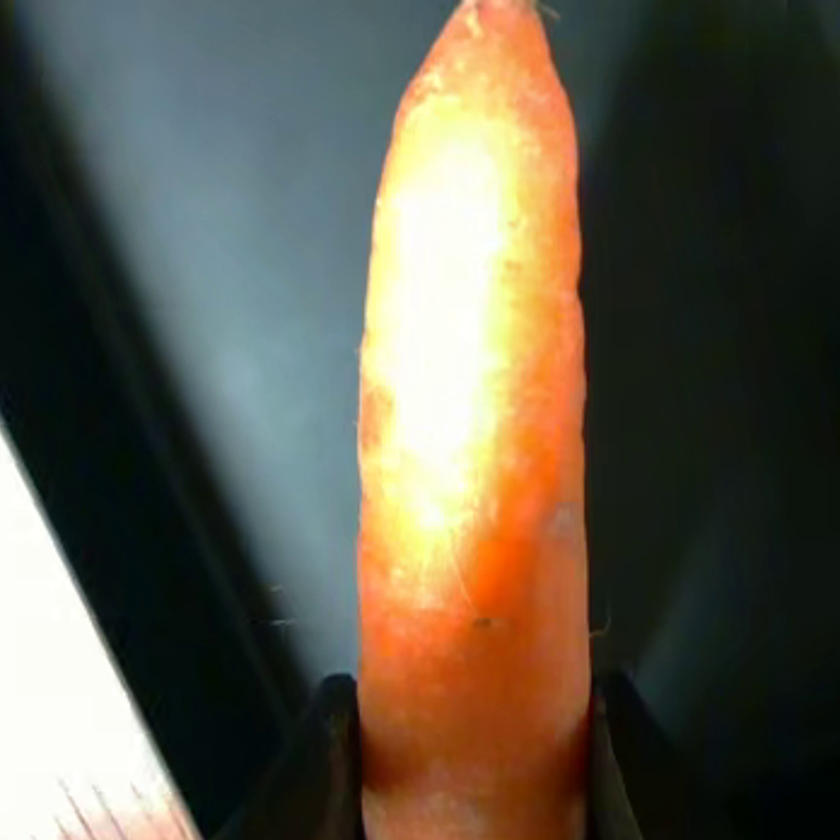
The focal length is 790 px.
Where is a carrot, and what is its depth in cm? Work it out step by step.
Pixel: (474, 623)
Edge pixels: (360, 435), (580, 432)
Apparent span = √((580 - 360)² + (435 - 432)²) = 220 px
Actual span ≈ 2.2 cm
Distance = focal length × actual span / apparent span = 790 × 2.2 / 220 = 7.9 cm
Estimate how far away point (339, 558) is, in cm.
17.3
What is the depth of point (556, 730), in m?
0.075
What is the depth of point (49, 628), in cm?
16.7
